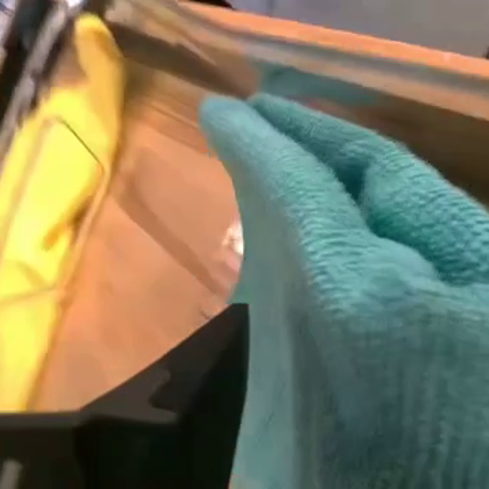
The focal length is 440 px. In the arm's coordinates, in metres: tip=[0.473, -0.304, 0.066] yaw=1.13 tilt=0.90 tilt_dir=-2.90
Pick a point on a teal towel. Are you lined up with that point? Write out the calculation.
Teal towel: at (419, 310)
Where the gripper would land if lowered straight down: (426, 339)
Offset right in the image ≈ 0.037 m
Offset up in the image ≈ -0.005 m, ignoring height (the point only appears above the landing spot because of the viewpoint)
Image right, in the arm's axes = (cos(yaw), sin(yaw)) = (cos(1.13), sin(1.13)) = (0.427, 0.904)
Image up, in the arm's axes = (-sin(yaw), cos(yaw)) = (-0.904, 0.427)
Move = offset right * image right + offset up * image up = 0.037 * (0.427, 0.904) + (-0.005) * (-0.904, 0.427) = (0.020, 0.031) m
Target = tip + move = (0.473, -0.304) + (0.020, 0.031) = (0.493, -0.273) m
Distance to move = sqrt(0.020^2 + 0.031^2) = 0.037 m
Lined up (within 0.02 m)? 0.037 >= 0.02, so no
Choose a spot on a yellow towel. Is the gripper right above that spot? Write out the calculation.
Yellow towel: at (60, 156)
Where the gripper would land if lowered straight down: (426, 339)
Offset right in the image ≈ -0.267 m
Offset up in the image ≈ 0.151 m
Image right, in the arm's axes = (cos(yaw), sin(yaw)) = (cos(1.13), sin(1.13)) = (0.427, 0.904)
Image up, in the arm's axes = (-sin(yaw), cos(yaw)) = (-0.904, 0.427)
Move = offset right * image right + offset up * image up = -0.267 * (0.427, 0.904) + 0.151 * (-0.904, 0.427) = (-0.251, -0.177) m
Target = tip + move = (0.473, -0.304) + (-0.251, -0.177) = (0.222, -0.481) m
Distance to move = sqrt((-0.251)^2 + (-0.177)^2) = 0.307 m
Lined up (within 0.02 m)? 0.307 >= 0.02, so no
